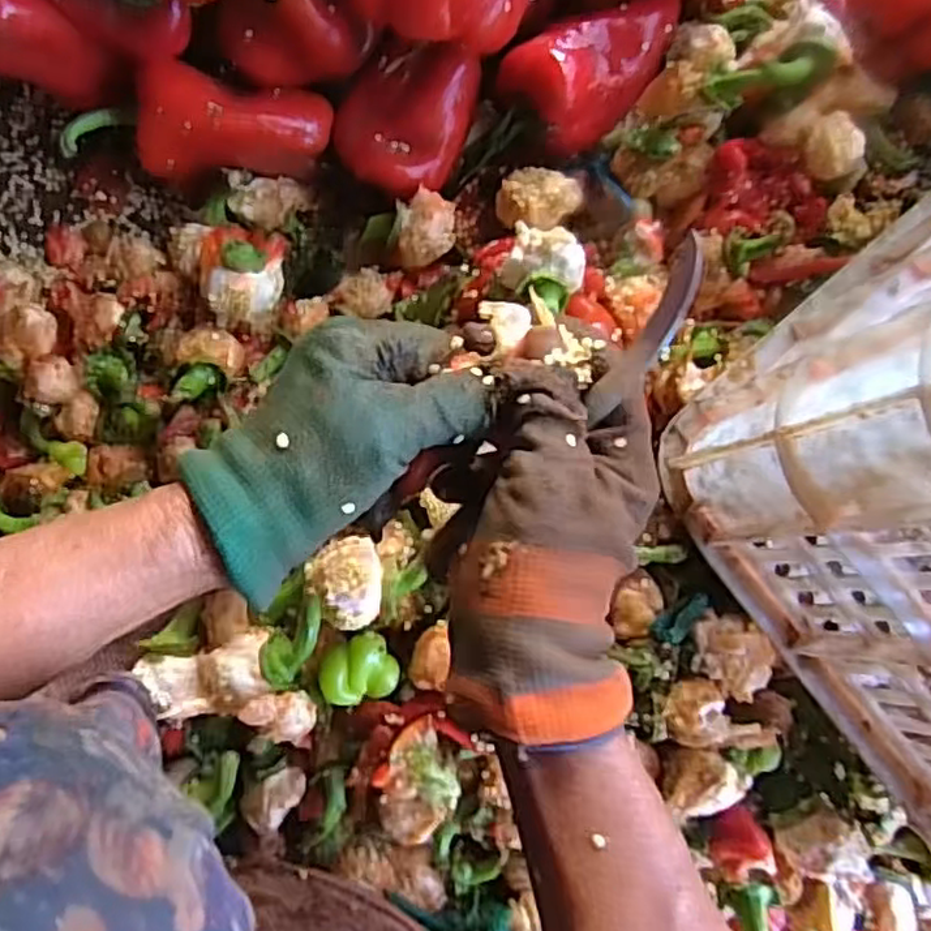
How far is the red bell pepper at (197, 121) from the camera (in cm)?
46.2
